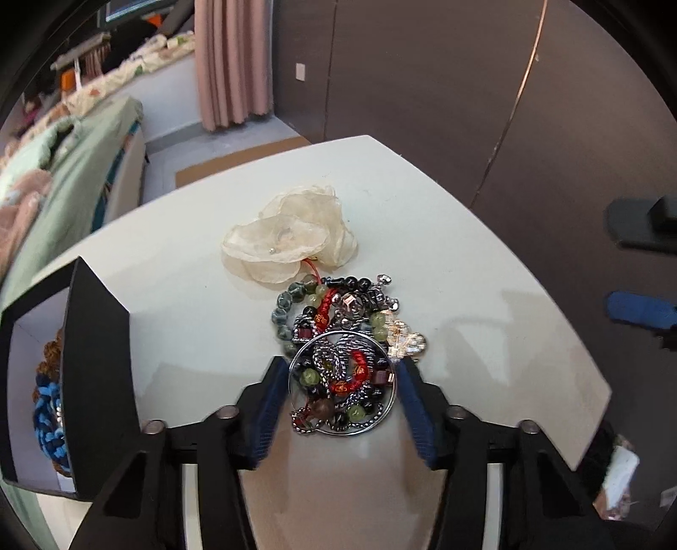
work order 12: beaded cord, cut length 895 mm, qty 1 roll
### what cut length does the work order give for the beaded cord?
895 mm

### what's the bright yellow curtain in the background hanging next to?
the curtain is actually pink, next to a dark panel

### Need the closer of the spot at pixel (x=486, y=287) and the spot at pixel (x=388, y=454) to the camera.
The spot at pixel (x=388, y=454)

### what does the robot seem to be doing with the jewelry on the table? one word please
sorting

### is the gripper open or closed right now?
open

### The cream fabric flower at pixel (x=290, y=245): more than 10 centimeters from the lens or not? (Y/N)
Y

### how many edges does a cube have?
12 edges

